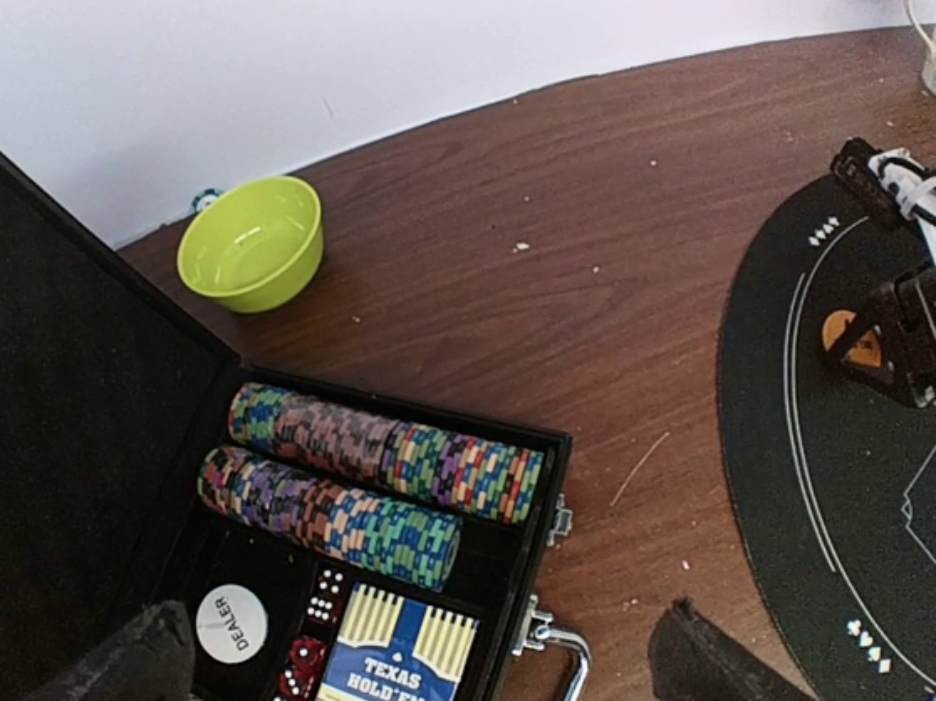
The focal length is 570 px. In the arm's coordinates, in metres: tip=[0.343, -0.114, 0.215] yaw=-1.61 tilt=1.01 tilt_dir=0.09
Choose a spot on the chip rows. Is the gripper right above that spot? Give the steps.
Chip rows: pixel (400, 458)
Going straight down, the gripper lands at: (497, 661)
Gap right in the picture ≈ -0.044 m
Gap up in the picture ≈ 0.102 m
Picture right, in the arm's axes = (cos(yaw), sin(yaw)) = (cos(-1.61), sin(-1.61)) = (-0.039, -0.999)
Picture up, in the arm's axes = (-sin(yaw), cos(yaw)) = (0.999, -0.039)
Move = gap right * picture right + gap up * picture up = -0.044 * (-0.039, -0.999) + 0.102 * (0.999, -0.039) = (0.104, 0.040) m
Target = tip + move = (0.343, -0.114) + (0.104, 0.040) = (0.447, -0.074) m
Distance to move = sqrt(0.104^2 + 0.040^2) = 0.111 m
Lined up (within 0.02 m)? 0.111 >= 0.02, so no
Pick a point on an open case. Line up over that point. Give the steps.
Open case: pixel (14, 441)
Going straight down, the gripper lands at: (497, 661)
Gap right in the picture ≈ -0.228 m
Gap up in the picture ≈ 0.083 m
Picture right, in the arm's axes = (cos(yaw), sin(yaw)) = (cos(-1.61), sin(-1.61)) = (-0.039, -0.999)
Picture up, in the arm's axes = (-sin(yaw), cos(yaw)) = (0.999, -0.039)
Move = gap right * picture right + gap up * picture up = -0.228 * (-0.039, -0.999) + 0.083 * (0.999, -0.039) = (0.092, 0.225) m
Target = tip + move = (0.343, -0.114) + (0.092, 0.225) = (0.435, 0.111) m
Distance to move = sqrt(0.092^2 + 0.225^2) = 0.243 m
Lined up before moving (within 0.02 m)? 0.243 >= 0.02, so no
